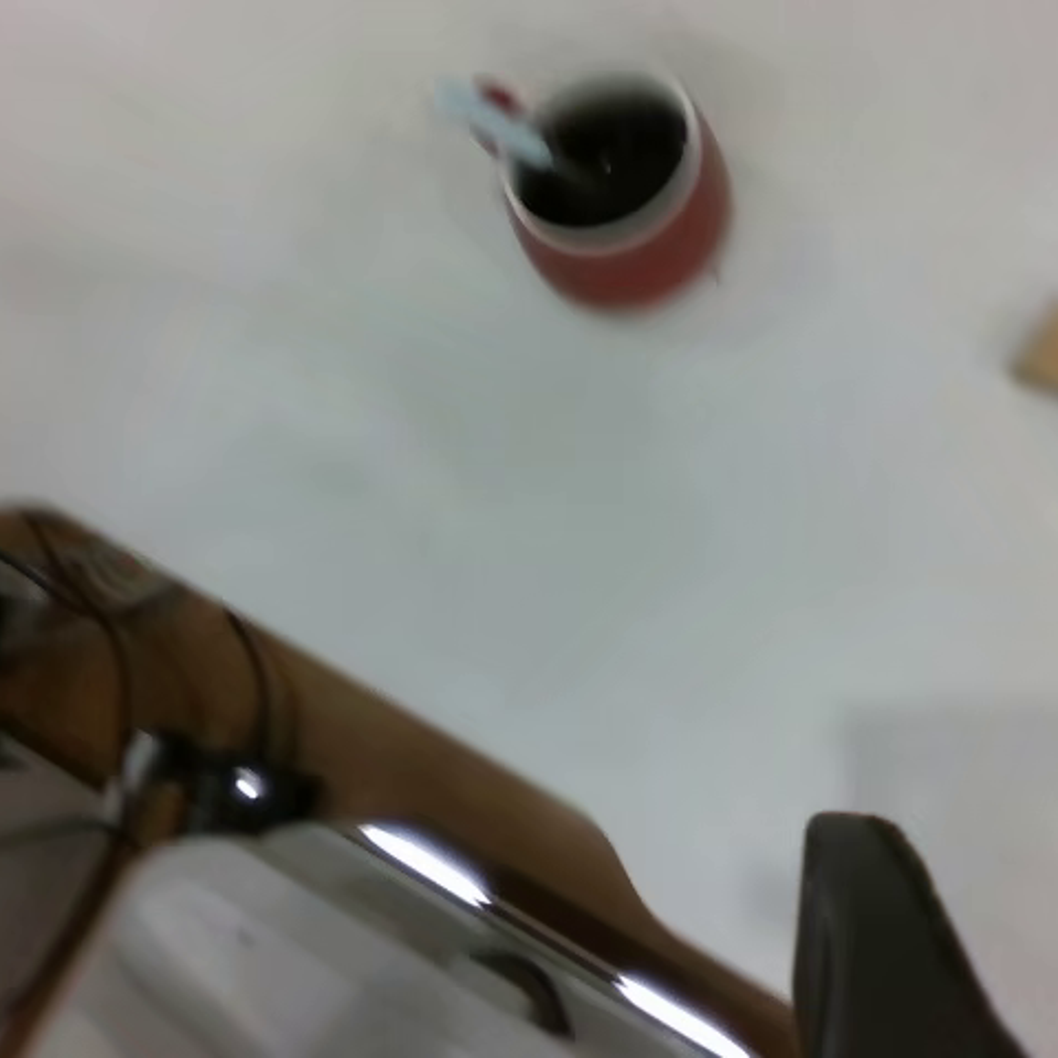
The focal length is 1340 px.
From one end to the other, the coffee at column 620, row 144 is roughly 3in.
